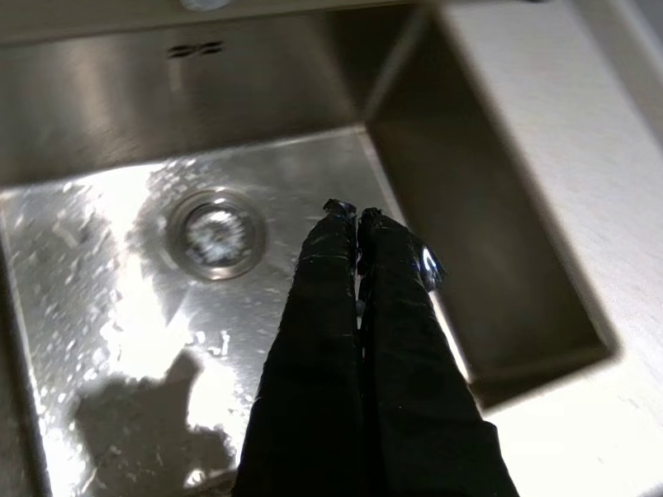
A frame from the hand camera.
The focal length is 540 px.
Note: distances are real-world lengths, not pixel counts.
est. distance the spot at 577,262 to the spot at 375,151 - 31.9 cm
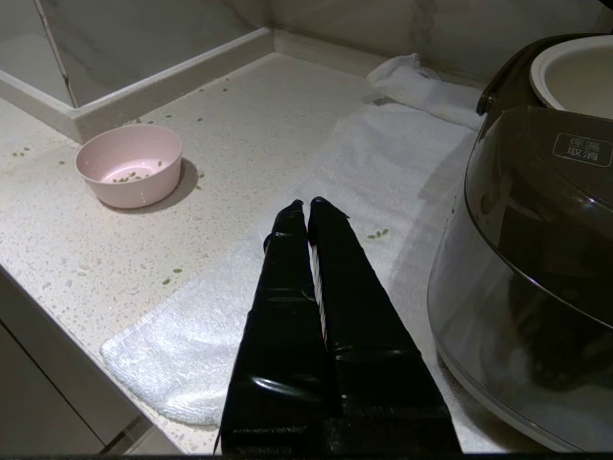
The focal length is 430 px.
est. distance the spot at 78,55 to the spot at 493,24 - 55.0 cm
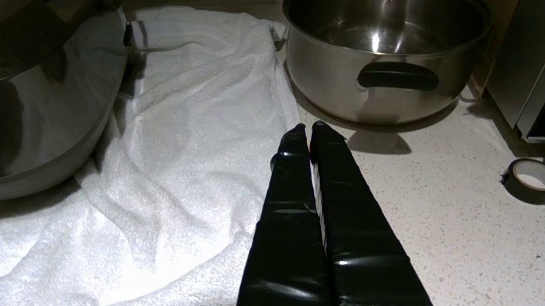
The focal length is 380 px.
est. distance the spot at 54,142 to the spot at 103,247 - 10.5 cm
